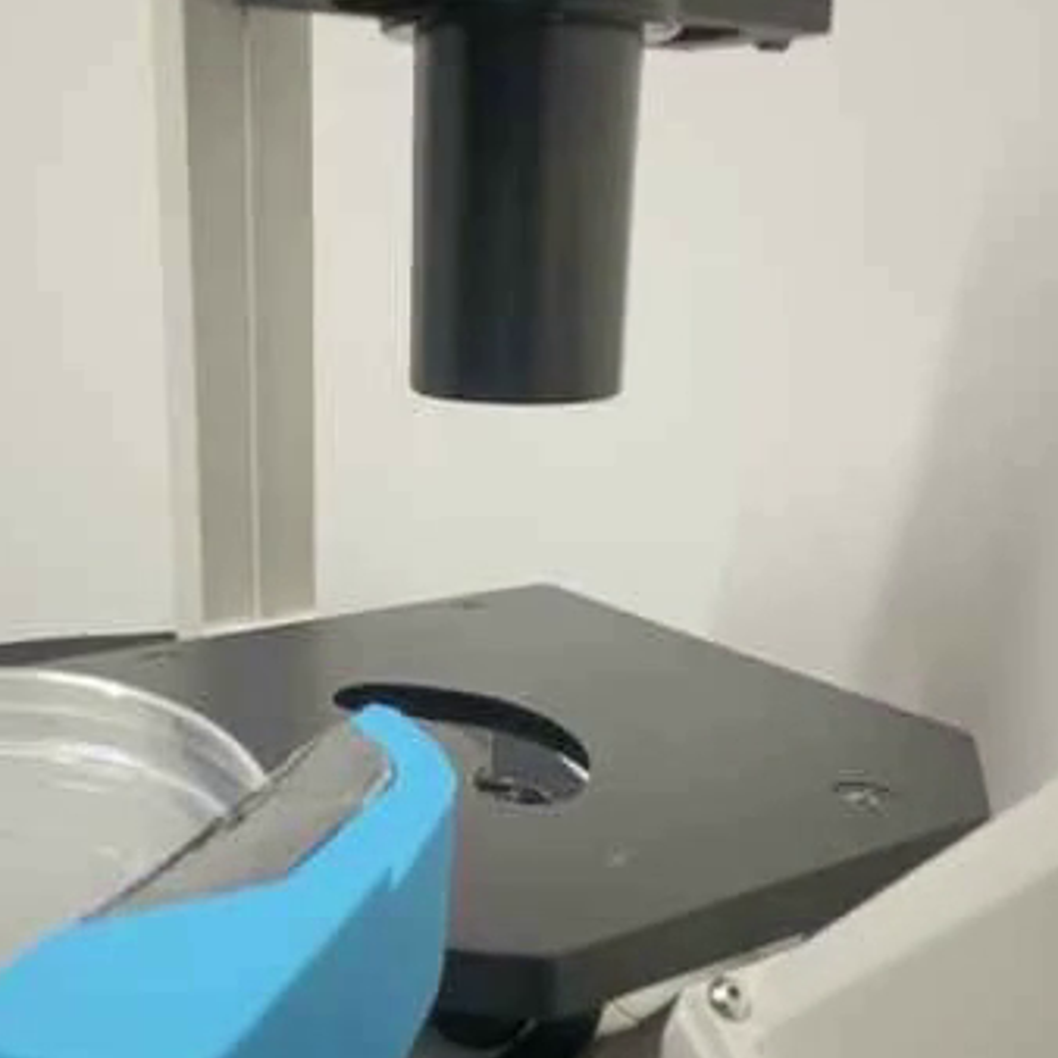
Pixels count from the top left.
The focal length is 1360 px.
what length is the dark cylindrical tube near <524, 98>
7.4 cm
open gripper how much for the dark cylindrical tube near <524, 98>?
4.4 cm
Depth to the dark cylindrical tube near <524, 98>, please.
26.7 cm
